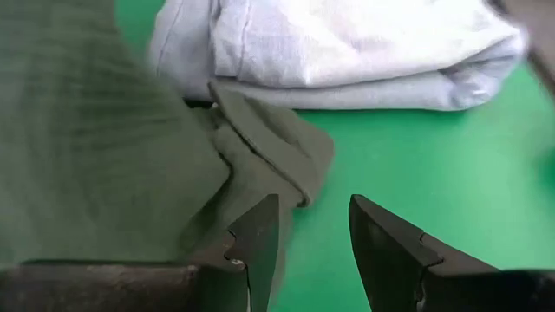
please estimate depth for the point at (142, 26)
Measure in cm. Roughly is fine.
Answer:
Approximately 27cm.
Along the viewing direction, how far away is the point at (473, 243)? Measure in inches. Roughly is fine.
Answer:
The point at (473, 243) sits about 7in away.
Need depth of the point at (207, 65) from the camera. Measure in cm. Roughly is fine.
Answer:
The depth is 21cm.
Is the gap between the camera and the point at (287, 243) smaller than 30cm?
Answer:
yep
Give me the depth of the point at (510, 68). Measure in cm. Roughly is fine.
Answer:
That's 20cm.
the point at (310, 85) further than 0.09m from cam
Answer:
yep
